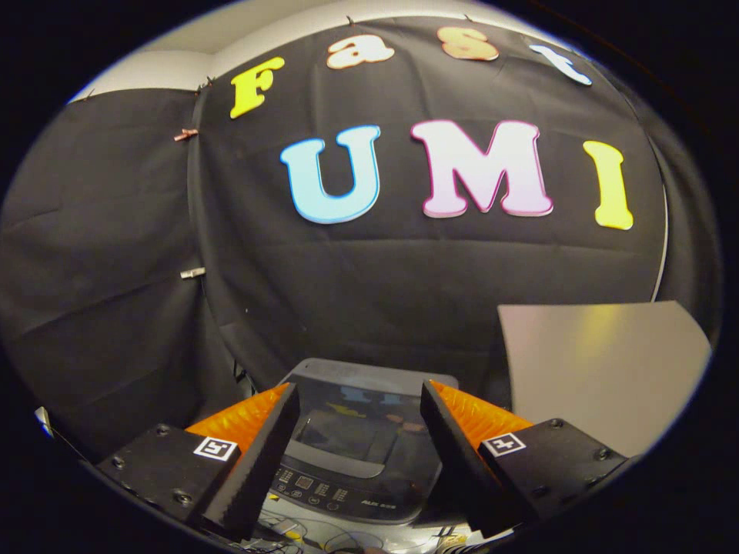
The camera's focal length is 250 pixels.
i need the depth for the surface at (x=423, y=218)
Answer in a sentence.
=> The camera sees the surface at (x=423, y=218) at a depth of 25.4 inches.
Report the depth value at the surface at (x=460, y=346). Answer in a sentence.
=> Measured from the camera, the surface at (x=460, y=346) is 28.2 inches away.
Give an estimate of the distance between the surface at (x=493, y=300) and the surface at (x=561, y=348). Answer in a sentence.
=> The actual distance between the surface at (x=493, y=300) and the surface at (x=561, y=348) is close to 18.7 inches.
